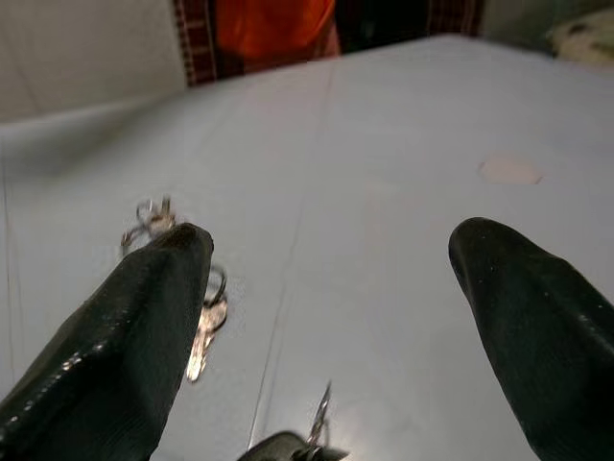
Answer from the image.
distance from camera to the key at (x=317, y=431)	16cm.
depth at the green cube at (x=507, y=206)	Can't see any green cube.
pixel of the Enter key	Not in the image.
